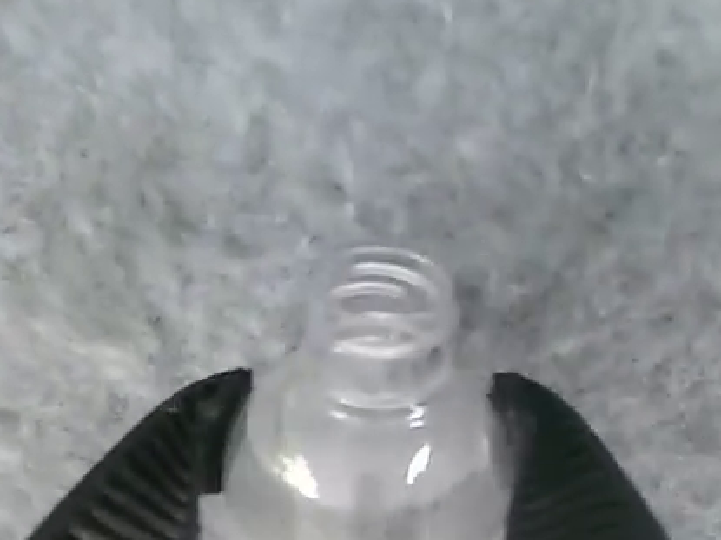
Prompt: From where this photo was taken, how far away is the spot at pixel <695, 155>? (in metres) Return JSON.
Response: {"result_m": 0.109}

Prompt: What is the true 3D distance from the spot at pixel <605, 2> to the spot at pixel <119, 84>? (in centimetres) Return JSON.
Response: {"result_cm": 6.9}

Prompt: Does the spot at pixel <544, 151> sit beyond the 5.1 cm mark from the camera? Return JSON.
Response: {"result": true}

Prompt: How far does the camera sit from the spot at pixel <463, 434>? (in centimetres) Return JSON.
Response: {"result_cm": 12.3}

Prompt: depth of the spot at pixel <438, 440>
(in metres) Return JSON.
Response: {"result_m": 0.124}

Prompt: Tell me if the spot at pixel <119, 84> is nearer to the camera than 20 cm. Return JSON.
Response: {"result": true}

